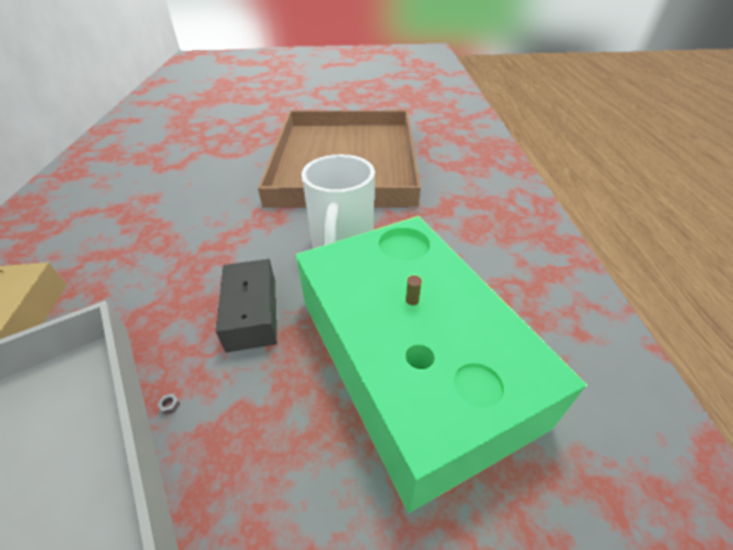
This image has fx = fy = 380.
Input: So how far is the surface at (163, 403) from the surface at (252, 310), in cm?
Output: 9.6
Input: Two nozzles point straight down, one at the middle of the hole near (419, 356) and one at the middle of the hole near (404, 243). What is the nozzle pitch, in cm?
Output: 11.7
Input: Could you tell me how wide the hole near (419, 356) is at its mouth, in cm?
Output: 2.0
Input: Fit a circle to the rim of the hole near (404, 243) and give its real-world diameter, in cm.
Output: 4.5
